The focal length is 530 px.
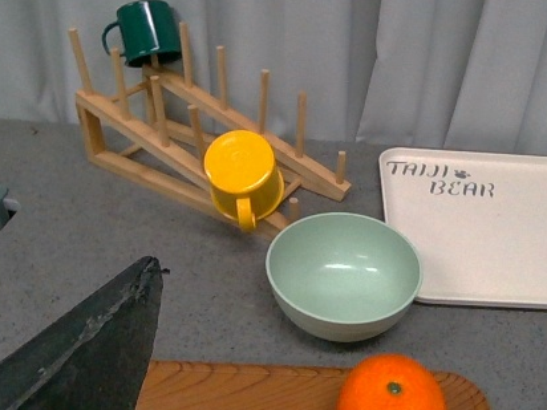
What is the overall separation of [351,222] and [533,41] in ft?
1.140

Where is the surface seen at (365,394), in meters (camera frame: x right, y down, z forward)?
(0.059, 0.119, 0.334)

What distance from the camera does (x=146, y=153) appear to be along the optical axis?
71.4 cm

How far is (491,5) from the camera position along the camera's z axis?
1.956 ft

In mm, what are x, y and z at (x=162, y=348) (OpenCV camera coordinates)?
(-92, 121, 465)

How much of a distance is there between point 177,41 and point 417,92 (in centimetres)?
32.0

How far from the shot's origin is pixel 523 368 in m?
0.434

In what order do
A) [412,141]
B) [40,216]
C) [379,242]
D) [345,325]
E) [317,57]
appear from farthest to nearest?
1. [412,141]
2. [317,57]
3. [40,216]
4. [379,242]
5. [345,325]

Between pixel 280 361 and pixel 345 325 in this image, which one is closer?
pixel 345 325

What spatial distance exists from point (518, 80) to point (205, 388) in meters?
0.533

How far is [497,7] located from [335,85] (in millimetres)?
222

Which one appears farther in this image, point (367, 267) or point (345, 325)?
point (367, 267)

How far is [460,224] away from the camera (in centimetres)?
59.5

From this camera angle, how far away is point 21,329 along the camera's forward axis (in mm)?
480

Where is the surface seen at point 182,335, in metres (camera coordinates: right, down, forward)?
(-0.077, 0.112, 0.473)

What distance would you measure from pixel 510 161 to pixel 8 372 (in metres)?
0.732

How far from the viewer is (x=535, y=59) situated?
25.01 inches

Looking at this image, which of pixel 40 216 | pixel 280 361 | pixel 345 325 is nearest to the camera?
pixel 345 325

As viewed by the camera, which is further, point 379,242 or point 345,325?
point 379,242

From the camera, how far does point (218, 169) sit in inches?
19.74

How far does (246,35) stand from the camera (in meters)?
0.679

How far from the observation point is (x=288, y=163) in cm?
64.5

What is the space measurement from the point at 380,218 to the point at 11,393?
22.03 inches
